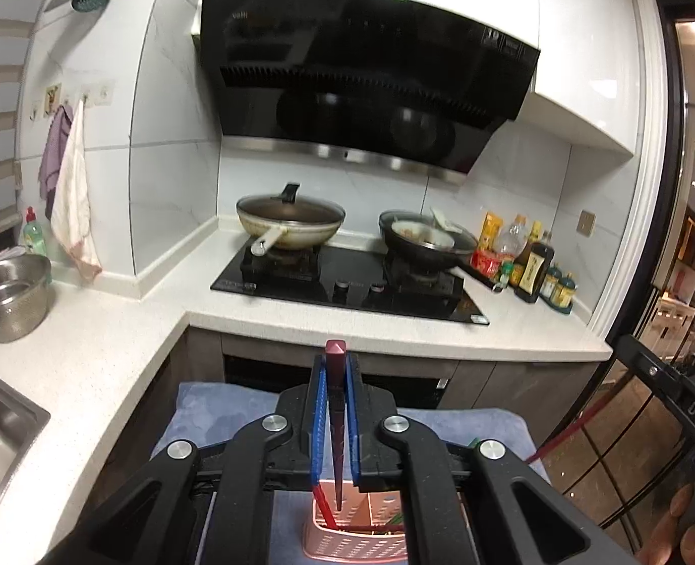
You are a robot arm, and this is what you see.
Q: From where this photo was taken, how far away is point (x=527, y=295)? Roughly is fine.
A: ~1002 mm
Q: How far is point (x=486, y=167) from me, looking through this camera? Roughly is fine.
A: ~1093 mm
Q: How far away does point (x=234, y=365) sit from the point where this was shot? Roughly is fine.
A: ~730 mm
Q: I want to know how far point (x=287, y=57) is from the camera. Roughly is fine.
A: ~628 mm
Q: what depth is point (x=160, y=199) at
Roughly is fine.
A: ~669 mm
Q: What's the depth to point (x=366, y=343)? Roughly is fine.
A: ~686 mm
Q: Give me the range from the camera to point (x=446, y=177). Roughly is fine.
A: ~1052 mm
